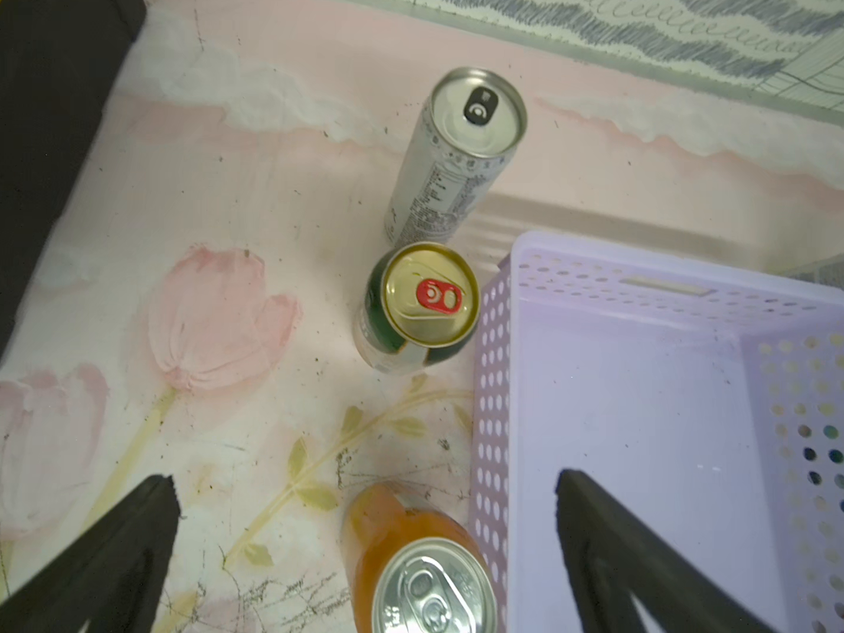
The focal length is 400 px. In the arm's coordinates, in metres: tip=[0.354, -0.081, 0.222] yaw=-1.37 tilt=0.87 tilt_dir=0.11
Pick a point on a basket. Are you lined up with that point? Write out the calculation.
Basket: pixel (633, 405)
Spot straight below the gripper: (335, 465)
Error right in the image ~ 0.239 m
Error up in the image ~ 0.039 m
Image right, in the arm's axes = (cos(yaw), sin(yaw)) = (cos(-1.37), sin(-1.37)) = (0.199, -0.980)
Image up, in the arm's axes = (-sin(yaw), cos(yaw)) = (0.980, 0.199)
Move = error right * image right + error up * image up = 0.239 * (0.199, -0.980) + 0.039 * (0.980, 0.199) = (0.086, -0.226) m
Goal = tip + move = (0.354, -0.081) + (0.086, -0.226) = (0.440, -0.307) m
Length of the move = sqrt(0.086**2 + (-0.226)**2) = 0.242 m
Lined up (within 0.02 m)? 0.242 >= 0.02, so no
